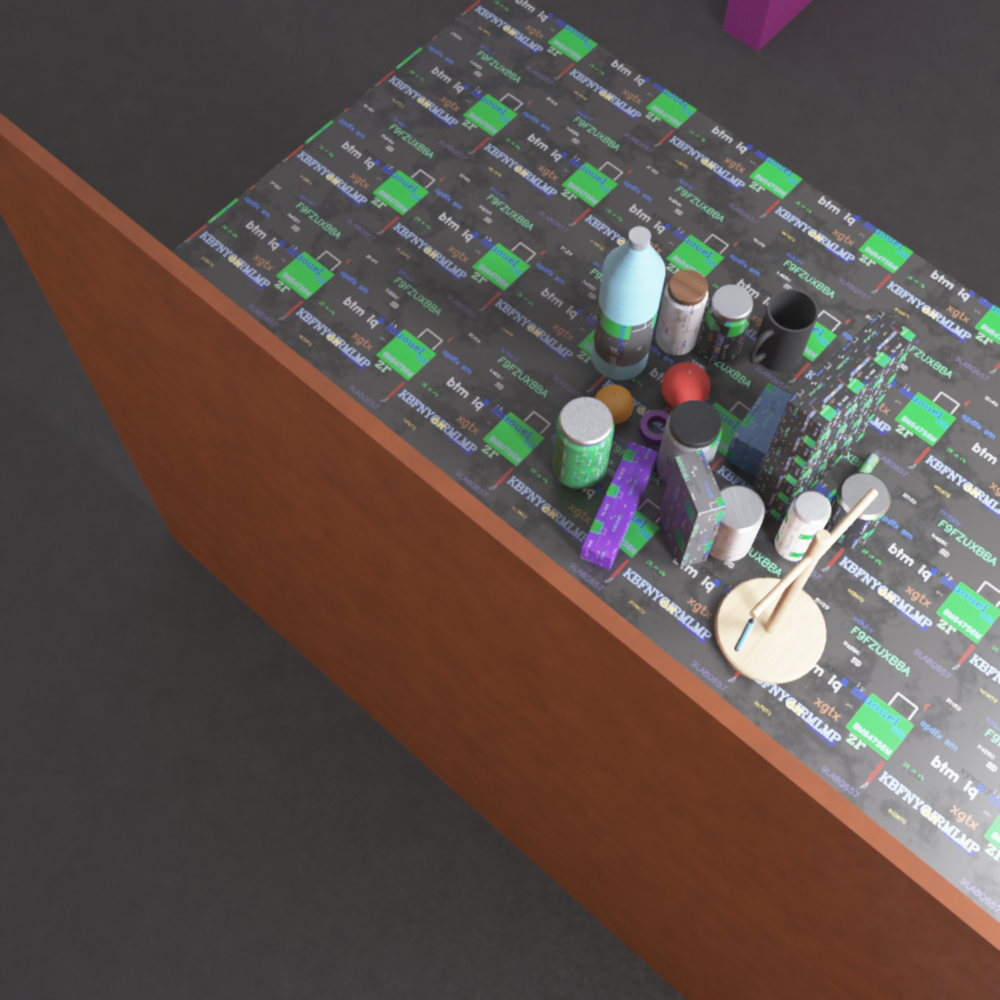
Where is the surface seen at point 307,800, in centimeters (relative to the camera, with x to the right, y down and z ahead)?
(-37.6, 58.7, 259.0)

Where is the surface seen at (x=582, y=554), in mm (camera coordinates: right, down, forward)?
(120, 79, 1925)

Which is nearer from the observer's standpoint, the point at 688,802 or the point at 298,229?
the point at 688,802

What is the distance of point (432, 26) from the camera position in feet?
11.352

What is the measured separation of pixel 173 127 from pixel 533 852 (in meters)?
1.997

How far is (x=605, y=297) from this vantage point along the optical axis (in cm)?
190.4

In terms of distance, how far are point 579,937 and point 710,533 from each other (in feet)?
3.325

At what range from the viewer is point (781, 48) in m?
3.438

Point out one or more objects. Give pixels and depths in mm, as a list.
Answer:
- can (737, 523): 1844 mm

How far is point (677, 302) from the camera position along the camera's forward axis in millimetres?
1964

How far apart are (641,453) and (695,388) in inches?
5.17

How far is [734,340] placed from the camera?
2024 millimetres

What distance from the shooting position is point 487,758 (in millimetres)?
2145

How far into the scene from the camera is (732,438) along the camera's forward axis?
195.0 cm

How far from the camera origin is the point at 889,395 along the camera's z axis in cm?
206.2

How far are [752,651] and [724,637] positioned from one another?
0.142 feet

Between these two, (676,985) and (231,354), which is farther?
(676,985)

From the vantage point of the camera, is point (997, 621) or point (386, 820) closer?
point (997, 621)
